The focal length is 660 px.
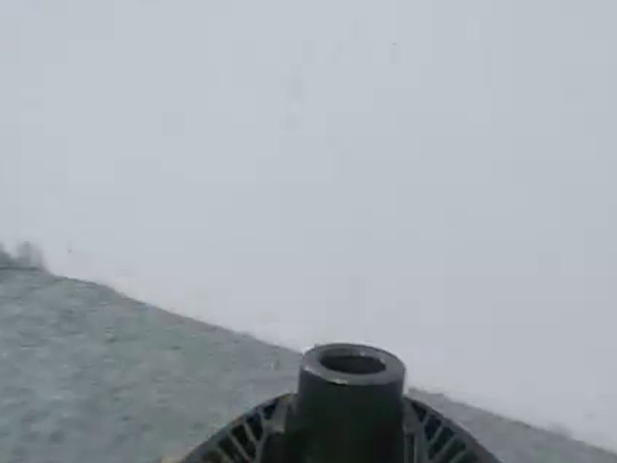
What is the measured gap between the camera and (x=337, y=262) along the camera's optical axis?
0.369 meters

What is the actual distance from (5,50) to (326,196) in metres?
0.204

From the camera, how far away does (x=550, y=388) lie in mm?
342

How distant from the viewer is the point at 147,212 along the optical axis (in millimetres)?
404

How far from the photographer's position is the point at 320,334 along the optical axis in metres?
0.383

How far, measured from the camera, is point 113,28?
0.380 meters

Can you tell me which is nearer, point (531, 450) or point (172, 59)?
point (531, 450)

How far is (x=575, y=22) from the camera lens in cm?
29.7

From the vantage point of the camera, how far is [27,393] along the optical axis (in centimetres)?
32.4

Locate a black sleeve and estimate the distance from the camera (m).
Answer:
(345, 454), 0.108 m

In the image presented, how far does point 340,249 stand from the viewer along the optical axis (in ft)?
1.200

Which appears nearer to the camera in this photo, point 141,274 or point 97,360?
point 97,360

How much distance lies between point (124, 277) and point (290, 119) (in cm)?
14.9

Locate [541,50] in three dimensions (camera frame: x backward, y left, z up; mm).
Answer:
(-305, -108, 84)

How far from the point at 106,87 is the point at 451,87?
193mm

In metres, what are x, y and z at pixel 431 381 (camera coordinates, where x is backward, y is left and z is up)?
(-0.366, -0.069, -0.085)

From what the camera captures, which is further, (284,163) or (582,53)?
(284,163)

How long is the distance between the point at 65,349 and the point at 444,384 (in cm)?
20.4
